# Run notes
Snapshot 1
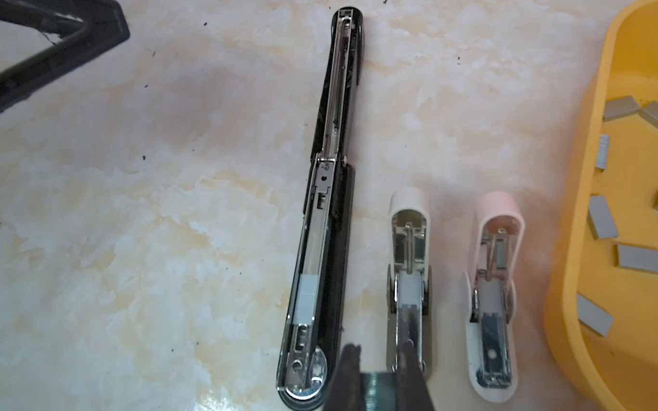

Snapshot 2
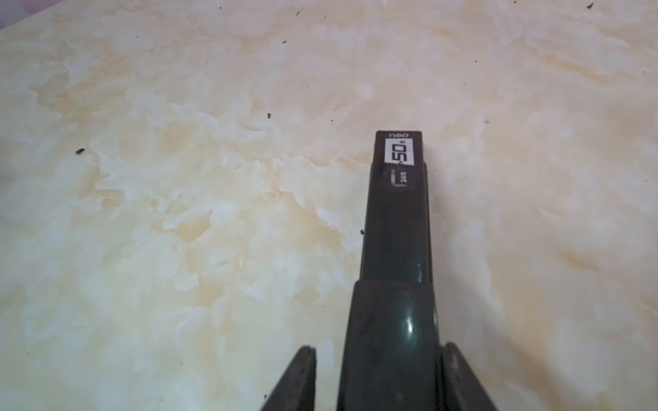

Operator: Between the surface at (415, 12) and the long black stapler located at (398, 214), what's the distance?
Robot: 8.2 inches
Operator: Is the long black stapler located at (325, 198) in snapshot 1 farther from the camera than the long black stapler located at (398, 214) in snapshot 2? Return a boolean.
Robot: true
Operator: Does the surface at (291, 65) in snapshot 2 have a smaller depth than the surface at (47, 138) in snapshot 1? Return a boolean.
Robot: true
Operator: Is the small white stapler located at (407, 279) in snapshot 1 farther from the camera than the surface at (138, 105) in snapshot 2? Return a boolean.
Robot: false
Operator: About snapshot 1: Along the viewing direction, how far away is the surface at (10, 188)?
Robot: 12.9 inches
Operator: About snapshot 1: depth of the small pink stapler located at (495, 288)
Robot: 7.1 inches
